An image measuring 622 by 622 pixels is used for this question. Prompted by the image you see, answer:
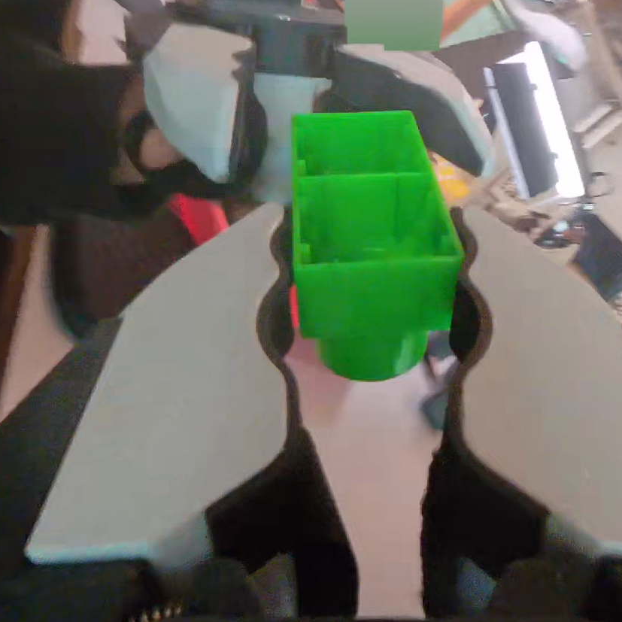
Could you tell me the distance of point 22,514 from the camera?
0.072m

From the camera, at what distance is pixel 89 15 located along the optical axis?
0.766m

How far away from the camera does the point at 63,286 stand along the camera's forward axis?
394mm

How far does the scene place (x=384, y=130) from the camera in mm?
150

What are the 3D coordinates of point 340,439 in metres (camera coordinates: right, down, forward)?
(0.032, 0.112, 0.568)

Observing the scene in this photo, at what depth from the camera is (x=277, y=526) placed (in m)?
0.077

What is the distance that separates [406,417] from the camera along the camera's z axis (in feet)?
2.397

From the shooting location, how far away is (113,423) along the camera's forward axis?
81 millimetres

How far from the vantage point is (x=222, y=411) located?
8.1 centimetres

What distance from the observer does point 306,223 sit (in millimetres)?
129
